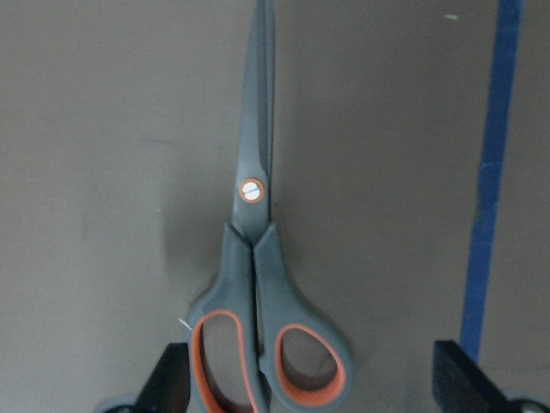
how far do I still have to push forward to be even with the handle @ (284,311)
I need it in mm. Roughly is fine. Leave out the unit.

25

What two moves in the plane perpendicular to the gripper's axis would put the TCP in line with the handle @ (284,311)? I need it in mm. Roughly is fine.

left by 9 and up by 7

